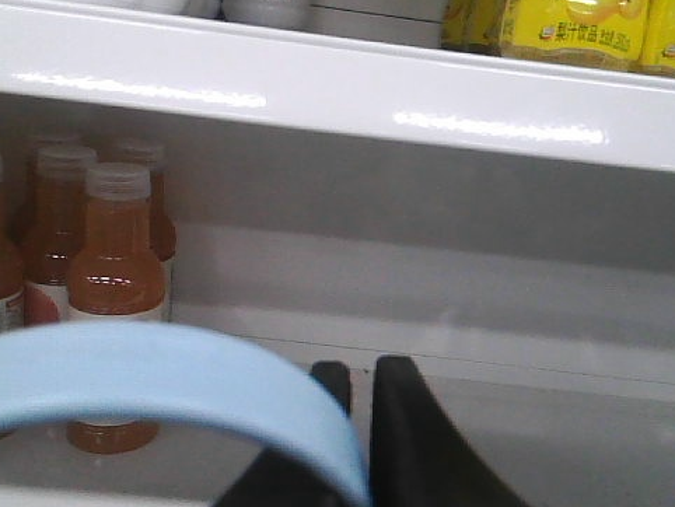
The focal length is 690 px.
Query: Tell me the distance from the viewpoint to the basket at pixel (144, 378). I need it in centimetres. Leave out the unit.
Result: 8.5
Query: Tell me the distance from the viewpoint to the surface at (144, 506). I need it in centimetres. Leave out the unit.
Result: 44.4
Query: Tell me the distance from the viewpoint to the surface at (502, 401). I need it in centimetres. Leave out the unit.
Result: 61.0
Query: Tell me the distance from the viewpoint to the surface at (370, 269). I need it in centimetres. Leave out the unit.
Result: 64.4
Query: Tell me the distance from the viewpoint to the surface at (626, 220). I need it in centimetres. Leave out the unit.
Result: 61.8
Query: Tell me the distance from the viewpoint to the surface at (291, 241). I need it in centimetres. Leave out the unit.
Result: 63.8
